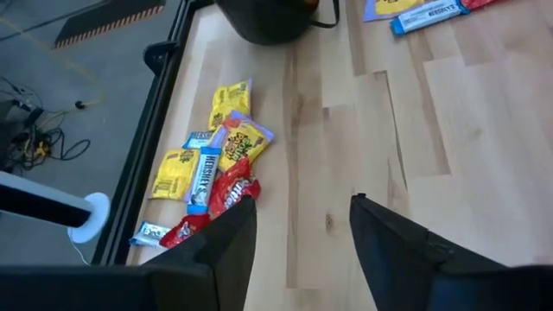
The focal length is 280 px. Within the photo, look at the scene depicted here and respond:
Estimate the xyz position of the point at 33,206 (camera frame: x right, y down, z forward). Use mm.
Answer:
(-1198, 233, 1350)

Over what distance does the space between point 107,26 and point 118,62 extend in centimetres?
70.5

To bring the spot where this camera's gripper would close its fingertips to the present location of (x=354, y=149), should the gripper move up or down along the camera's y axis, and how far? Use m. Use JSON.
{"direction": "up", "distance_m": 0.030}

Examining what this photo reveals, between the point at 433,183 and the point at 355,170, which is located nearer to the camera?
the point at 433,183

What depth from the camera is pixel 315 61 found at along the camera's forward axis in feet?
1.37

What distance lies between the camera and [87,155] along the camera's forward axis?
6.326 ft

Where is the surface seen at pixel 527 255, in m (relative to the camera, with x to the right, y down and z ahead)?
(0.211, 0.082, 0.235)

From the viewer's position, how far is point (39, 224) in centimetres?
178.3

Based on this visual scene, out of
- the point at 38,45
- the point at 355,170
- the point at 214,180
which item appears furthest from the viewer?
the point at 38,45

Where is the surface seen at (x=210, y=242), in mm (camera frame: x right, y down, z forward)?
(-17, 20, 68)

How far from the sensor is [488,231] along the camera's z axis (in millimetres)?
252

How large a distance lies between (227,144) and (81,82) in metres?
2.69

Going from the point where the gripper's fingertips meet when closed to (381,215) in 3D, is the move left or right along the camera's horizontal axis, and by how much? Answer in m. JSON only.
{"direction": "right", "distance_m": 0.021}

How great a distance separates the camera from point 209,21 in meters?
0.57

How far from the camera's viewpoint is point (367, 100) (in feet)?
1.17

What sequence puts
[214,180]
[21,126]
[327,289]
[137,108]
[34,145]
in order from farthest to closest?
[21,126] → [34,145] → [137,108] → [214,180] → [327,289]

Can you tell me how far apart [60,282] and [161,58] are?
1.907 feet

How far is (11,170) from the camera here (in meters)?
2.17

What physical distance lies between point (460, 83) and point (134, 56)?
253.2 centimetres

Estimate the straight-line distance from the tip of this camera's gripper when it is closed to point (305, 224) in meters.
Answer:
0.21

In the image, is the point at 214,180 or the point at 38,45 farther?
the point at 38,45

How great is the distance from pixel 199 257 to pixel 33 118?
3.17 m

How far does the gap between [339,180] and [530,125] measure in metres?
0.20

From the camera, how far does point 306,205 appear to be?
323 mm

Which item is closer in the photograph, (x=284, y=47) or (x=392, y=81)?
(x=392, y=81)

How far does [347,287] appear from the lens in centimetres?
27.1

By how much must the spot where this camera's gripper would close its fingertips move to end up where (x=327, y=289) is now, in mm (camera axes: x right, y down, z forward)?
(38, 112, 167)
